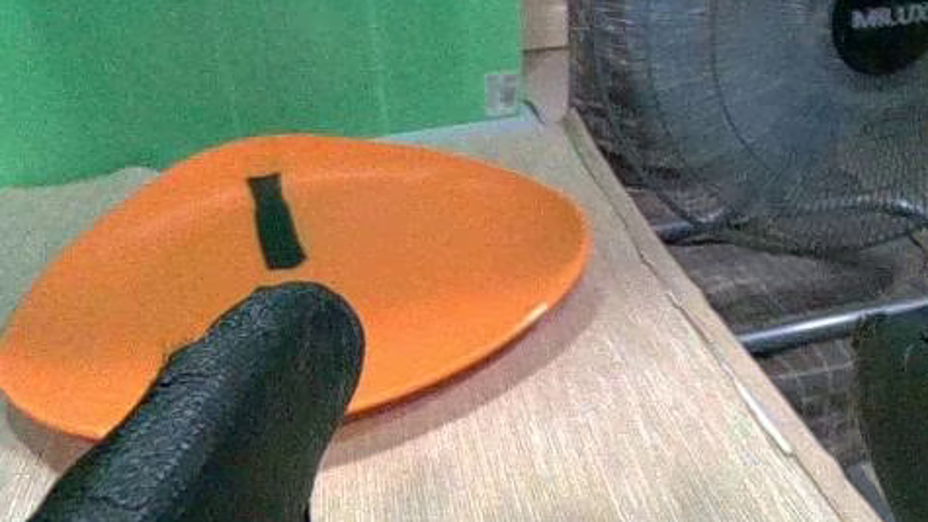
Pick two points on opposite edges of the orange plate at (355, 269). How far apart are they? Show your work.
Actual size ≈ 23.0 cm
Opposite edges: (23, 302), (587, 247)
Size in the image = √((587 − 23)² + (302 − 247)²) = 567 px
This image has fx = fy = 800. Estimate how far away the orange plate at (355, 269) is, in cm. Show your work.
Distance from the camera = focal length × actual size / size in the image = 800 × 23.0 / 567 = 32.5 cm
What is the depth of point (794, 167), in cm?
73.8
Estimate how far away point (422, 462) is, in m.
0.255
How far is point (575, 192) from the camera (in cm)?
40.8
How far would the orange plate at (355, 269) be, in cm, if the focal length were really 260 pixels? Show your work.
Distance from the camera = focal length × actual size / size in the image = 260 × 23.0 / 567 = 10.5 cm
